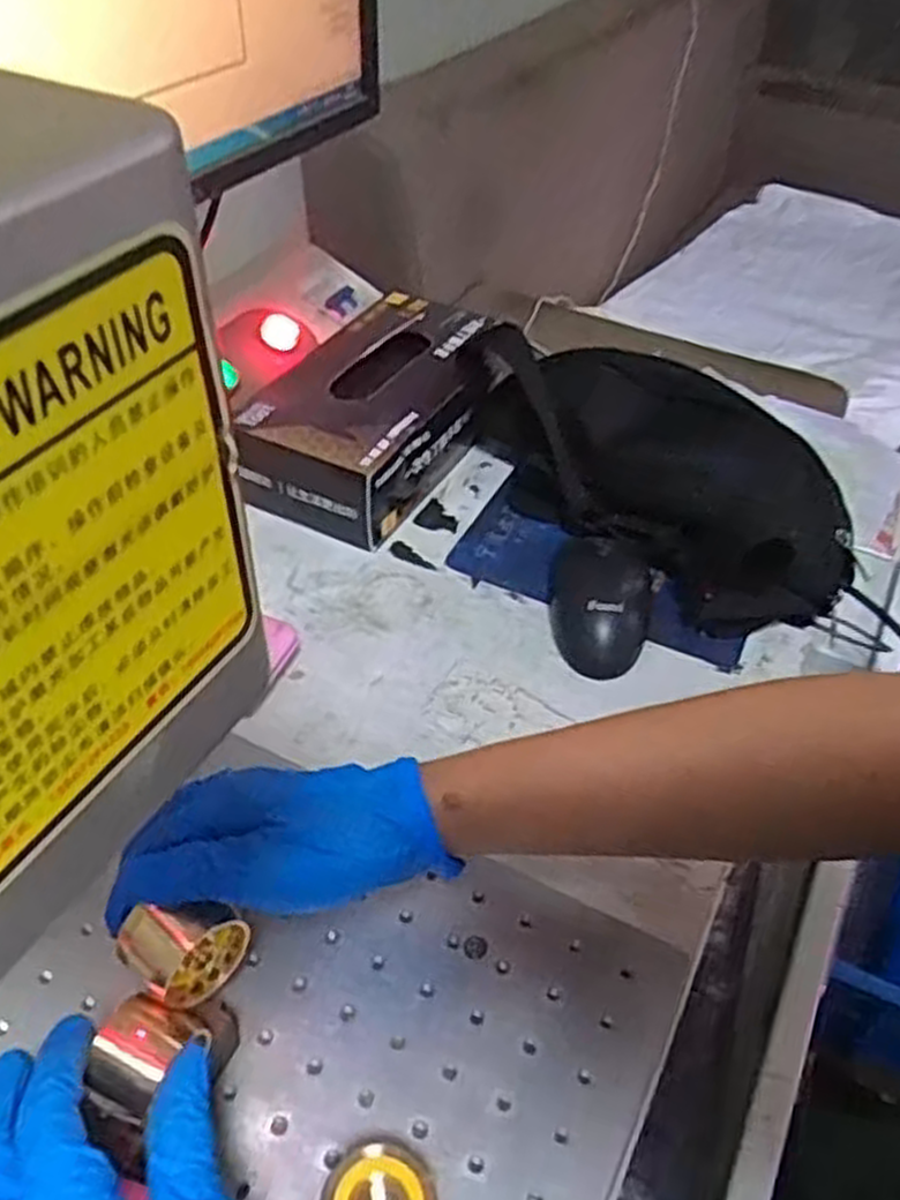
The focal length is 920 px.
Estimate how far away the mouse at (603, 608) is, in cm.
57.3
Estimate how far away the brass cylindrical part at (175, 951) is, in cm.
35.4
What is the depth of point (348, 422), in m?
0.647
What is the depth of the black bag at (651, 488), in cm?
62.1
